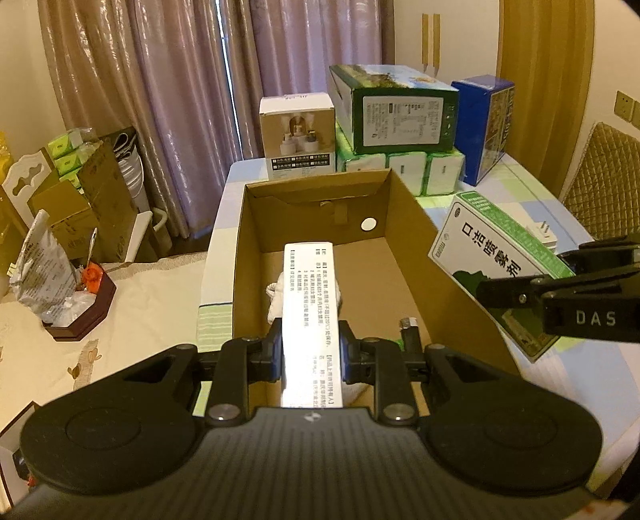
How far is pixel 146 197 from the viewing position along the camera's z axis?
55.85 inches

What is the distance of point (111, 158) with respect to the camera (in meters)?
1.019

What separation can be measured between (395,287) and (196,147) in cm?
144.5

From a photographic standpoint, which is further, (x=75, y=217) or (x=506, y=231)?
(x=75, y=217)

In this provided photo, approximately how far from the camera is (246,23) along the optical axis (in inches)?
41.08

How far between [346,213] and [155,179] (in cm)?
140.5

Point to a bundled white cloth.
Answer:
[276, 296]

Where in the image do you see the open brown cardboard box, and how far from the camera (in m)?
(408, 224), 0.381 m

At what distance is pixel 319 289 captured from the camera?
140 mm

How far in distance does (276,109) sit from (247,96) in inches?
39.55

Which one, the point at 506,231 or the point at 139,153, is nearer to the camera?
the point at 506,231

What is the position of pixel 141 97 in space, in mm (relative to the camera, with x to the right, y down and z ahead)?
(-848, -775, 1162)

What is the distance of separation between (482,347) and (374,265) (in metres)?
0.236

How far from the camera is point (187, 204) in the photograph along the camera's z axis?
164.3cm

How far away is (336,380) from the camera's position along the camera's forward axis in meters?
0.118

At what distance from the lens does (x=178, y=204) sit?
1610 mm

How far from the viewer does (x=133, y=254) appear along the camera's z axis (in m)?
1.030

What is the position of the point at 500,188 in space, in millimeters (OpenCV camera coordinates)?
(444, -154, 593)

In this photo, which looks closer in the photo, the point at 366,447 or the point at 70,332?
the point at 366,447
